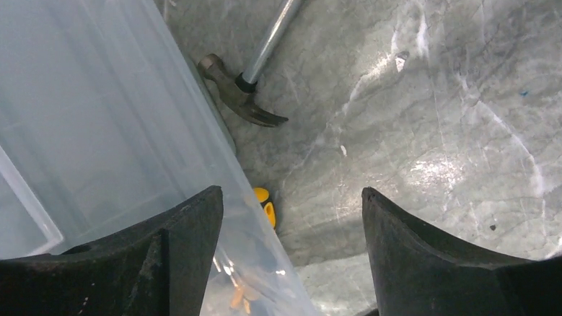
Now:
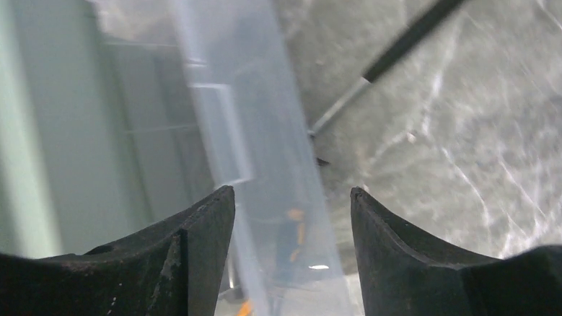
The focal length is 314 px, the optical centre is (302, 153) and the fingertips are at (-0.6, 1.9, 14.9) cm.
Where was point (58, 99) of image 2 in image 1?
out of view
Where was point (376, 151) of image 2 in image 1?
[349, 92]
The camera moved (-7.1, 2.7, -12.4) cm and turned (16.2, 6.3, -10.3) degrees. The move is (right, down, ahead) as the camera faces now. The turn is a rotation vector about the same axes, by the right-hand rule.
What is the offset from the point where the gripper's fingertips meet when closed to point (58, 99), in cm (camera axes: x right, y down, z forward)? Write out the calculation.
Match in image 1: out of view, so can't triangulate
Depth: about 18.2 cm
Right of the camera: about -14.4 cm
Down from the camera: about -3.2 cm
From the fingertips = (right, down, depth) - fingertips = (-14.4, -3.2, 18.2) - (-0.6, 1.9, 14.9) = (-13.8, -5.1, 3.3) cm
If I closed now, would that point be between the fingertips? no
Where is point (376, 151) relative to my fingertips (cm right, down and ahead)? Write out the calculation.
Match in image 1: (349, 92)
Lens distortion: small
Without the rotation = (349, 92) rotated by (-16.2, -6.3, 10.3) degrees = (316, 187)
Shift in x = 316 - 376 = -60 px
Pixels from centre = 316 - 302 = 14 px
Depth = (focal length * move right - pixels from centre * move ahead) / shift = (314 * (-7.1) - 14 * (-12.4)) / (-60) = (-2229.4 - (-173.6)) / (-60) = -2055.8 / (-60) = 34.3 cm
Right of the camera = (x - centre x) * depth / focal length = (376 - 302) * 34.3 / 314 = 8.1 cm
Down from the camera = (y - centre y) * depth / focal length = (151 - 153) * 34.3 / 314 = -0.2 cm
From the fingertips = (right, down, depth) - fingertips = (8.1, -0.2, 34.3) - (-0.6, 1.9, 14.9) = (8.7, -2.1, 19.4) cm
If I closed now, would that point be between the fingertips? no
